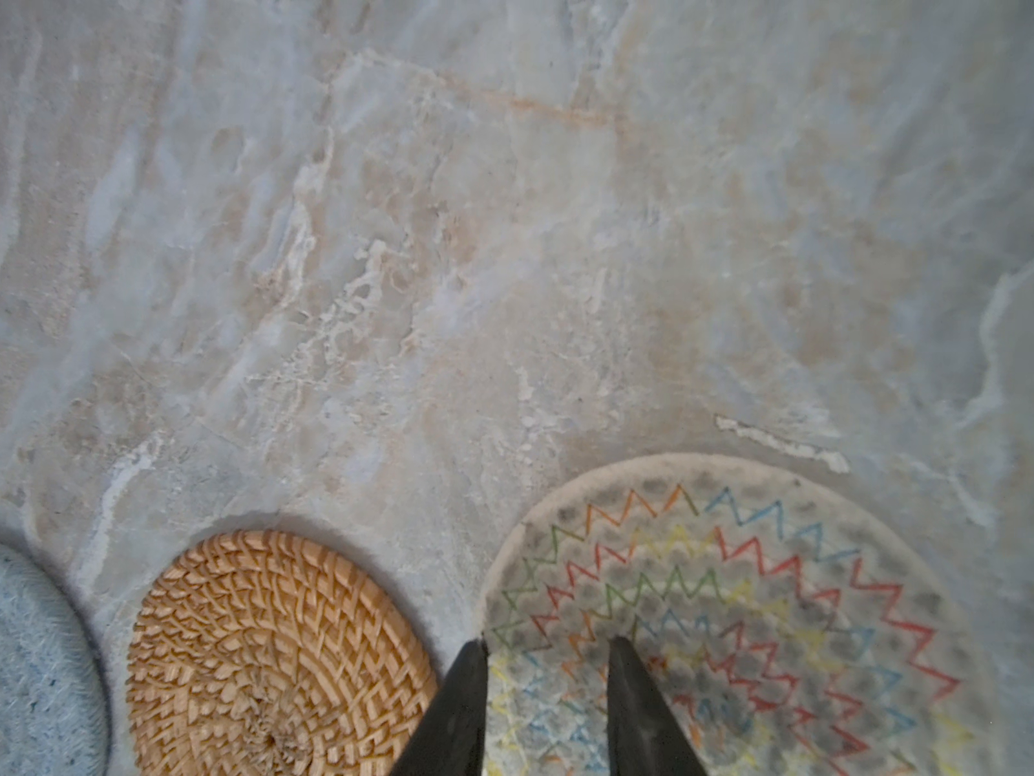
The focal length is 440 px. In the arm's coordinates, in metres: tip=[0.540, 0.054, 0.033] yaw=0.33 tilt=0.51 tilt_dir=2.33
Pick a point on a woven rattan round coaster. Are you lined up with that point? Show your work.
Woven rattan round coaster: at (276, 651)
Where the gripper would land: (548, 648)
Error right in the image ≈ -0.078 m
Error up in the image ≈ -0.011 m
Image right, in the arm's axes = (cos(yaw), sin(yaw)) = (cos(0.33), sin(0.33)) = (0.946, 0.324)
Image up, in the arm's axes = (-sin(yaw), cos(yaw)) = (-0.324, 0.946)
Move = error right × image right + error up × image up = -0.078 × (0.946, 0.324) + (-0.011) × (-0.324, 0.946) = (-0.070, -0.036) m
Goal = tip + move = (0.540, 0.054) + (-0.070, -0.036) = (0.470, 0.018) m
Distance to move = √((-0.070)² + (-0.036)²) = 0.079 m
Lined up (within 0.02 m)? 0.079 ≥ 0.02, so no
